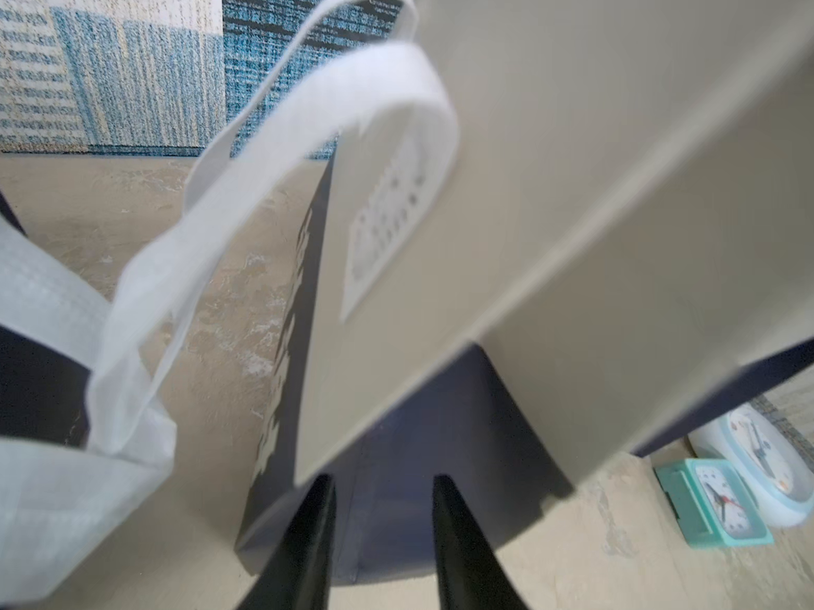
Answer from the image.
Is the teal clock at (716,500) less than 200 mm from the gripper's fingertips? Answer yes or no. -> No
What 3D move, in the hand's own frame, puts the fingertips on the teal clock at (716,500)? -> Right: 277 mm, down: 189 mm, forward: 127 mm
